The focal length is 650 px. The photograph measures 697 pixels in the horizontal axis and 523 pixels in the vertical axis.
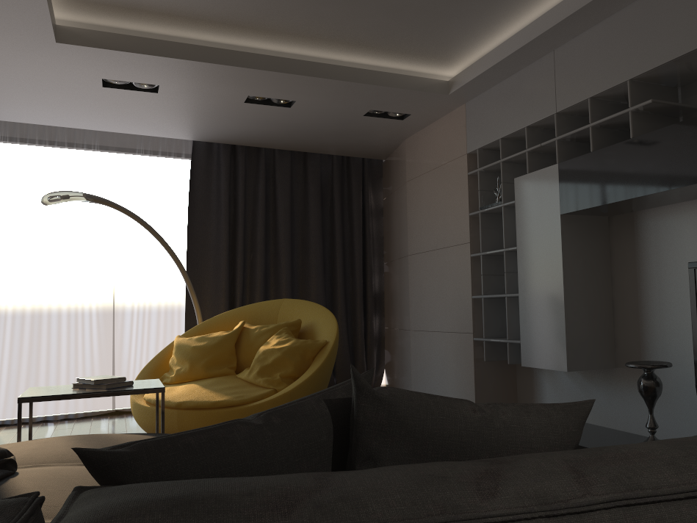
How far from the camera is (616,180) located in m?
3.39

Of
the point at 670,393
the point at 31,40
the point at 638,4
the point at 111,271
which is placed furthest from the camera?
the point at 111,271

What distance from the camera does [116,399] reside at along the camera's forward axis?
20.4 ft

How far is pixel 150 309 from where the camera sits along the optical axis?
6.43 meters

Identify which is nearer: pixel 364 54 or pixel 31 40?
pixel 31 40

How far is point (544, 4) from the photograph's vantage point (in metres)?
3.73

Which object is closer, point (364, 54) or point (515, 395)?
point (364, 54)

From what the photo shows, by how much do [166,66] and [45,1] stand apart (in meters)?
0.94

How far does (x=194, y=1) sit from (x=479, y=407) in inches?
134

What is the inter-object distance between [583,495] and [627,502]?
5 centimetres

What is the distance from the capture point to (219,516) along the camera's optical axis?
0.75 meters

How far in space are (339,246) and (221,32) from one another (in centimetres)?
297

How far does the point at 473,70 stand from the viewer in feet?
14.6

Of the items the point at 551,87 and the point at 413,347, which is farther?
the point at 413,347

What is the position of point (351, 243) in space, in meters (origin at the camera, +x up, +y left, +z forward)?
(0.19, -0.04, 6.93)

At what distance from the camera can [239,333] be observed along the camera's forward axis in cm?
481

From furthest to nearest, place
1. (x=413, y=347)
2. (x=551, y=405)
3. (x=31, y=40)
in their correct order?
(x=413, y=347) > (x=31, y=40) > (x=551, y=405)

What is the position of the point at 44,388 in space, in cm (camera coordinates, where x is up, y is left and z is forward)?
(-62, 148, 337)

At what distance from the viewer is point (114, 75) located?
4.50 meters

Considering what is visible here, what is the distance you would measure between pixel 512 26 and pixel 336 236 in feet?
10.7

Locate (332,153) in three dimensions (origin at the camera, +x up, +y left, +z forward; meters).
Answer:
(1.10, 0.16, 6.68)

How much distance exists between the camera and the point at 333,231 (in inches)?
269

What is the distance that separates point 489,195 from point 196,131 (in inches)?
106
